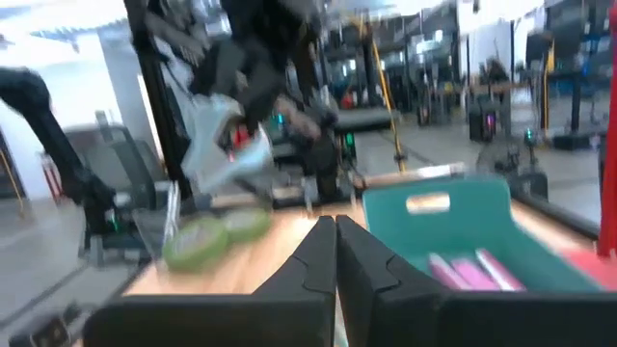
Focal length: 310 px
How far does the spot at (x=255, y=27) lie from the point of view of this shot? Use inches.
10.5 inches
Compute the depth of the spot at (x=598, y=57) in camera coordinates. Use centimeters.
365.9 centimeters
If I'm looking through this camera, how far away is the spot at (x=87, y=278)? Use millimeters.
2421 millimeters
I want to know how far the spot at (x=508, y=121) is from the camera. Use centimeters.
470.1 centimeters
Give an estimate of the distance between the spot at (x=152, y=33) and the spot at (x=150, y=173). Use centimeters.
210.7 centimeters
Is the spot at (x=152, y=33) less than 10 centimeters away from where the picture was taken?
no
